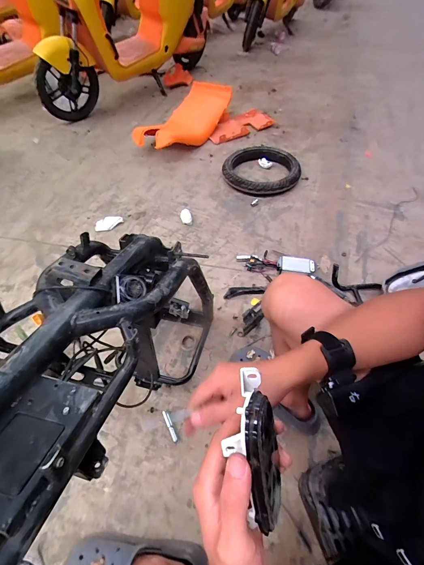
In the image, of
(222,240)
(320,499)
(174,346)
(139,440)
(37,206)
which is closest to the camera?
(320,499)

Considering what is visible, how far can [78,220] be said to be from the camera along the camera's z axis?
1.268 metres

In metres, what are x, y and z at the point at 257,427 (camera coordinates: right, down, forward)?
(0.035, 0.113, 0.223)

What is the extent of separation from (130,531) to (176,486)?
0.415 feet

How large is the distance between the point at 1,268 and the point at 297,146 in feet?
5.338

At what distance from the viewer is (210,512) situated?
22.5 cm

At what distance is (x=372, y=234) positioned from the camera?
3.902ft

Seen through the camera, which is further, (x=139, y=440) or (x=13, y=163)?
(x=13, y=163)

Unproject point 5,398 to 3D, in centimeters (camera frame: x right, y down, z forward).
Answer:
(-20.1, 11.3, 27.8)

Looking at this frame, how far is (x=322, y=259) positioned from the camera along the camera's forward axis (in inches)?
42.89

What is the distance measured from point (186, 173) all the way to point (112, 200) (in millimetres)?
401

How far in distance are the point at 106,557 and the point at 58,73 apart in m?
2.149

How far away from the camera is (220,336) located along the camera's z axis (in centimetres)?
89.7

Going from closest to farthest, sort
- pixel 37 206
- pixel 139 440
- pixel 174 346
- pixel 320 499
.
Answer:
pixel 320 499 < pixel 139 440 < pixel 174 346 < pixel 37 206

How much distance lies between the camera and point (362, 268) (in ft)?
3.452

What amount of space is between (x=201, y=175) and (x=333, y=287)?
33.96 inches

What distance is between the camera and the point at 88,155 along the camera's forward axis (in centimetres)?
161.0

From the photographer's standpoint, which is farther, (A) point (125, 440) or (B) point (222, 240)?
(B) point (222, 240)

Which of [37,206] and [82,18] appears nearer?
[37,206]

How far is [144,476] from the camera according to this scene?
2.198 ft

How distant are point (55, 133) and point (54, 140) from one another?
0.089 m

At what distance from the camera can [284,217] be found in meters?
1.231

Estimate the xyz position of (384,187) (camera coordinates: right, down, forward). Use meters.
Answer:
(0.842, -0.466, 1.396)
